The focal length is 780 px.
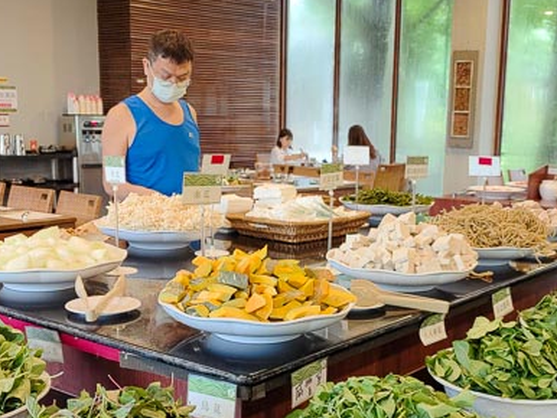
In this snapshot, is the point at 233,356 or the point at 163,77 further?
the point at 163,77

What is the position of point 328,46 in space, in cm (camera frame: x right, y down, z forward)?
(66, -208, 1007)

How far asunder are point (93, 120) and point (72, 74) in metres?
0.70

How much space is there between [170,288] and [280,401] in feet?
1.07

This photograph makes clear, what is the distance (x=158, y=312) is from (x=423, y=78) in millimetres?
7966

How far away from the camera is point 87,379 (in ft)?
5.91

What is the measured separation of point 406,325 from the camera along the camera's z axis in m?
1.69

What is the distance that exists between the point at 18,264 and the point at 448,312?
39.3 inches

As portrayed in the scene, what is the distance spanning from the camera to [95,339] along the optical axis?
1.56m

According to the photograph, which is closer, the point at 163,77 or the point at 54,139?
the point at 163,77

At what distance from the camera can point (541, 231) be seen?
2.42 meters

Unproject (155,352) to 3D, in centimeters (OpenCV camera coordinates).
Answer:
(-23, 27, 146)

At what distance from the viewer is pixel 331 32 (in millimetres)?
10032

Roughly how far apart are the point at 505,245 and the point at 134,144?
1705 millimetres

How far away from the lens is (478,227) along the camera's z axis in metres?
2.32

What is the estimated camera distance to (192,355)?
1438 millimetres

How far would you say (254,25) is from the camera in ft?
32.3

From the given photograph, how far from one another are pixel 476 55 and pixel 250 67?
299cm

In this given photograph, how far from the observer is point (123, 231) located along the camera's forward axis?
2303mm

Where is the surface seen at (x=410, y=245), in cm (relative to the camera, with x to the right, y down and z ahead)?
(34, 9, 196)

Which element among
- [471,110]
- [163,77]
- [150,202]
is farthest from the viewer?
[471,110]

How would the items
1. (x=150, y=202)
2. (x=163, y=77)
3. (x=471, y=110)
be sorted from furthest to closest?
1. (x=471, y=110)
2. (x=163, y=77)
3. (x=150, y=202)
